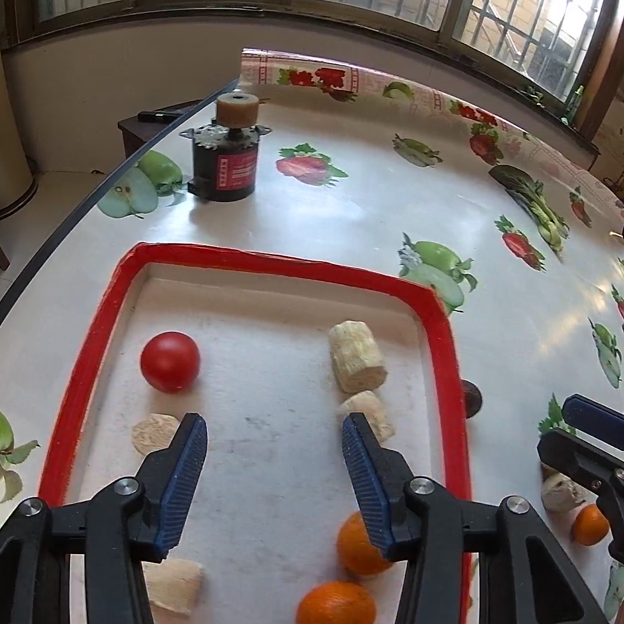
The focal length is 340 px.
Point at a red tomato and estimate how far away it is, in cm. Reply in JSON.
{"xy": [169, 356], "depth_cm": 16.5}
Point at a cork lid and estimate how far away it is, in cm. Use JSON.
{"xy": [236, 108], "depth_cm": 21.3}
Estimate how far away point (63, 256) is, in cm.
20.0
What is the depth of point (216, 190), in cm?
26.8
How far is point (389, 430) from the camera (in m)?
0.160
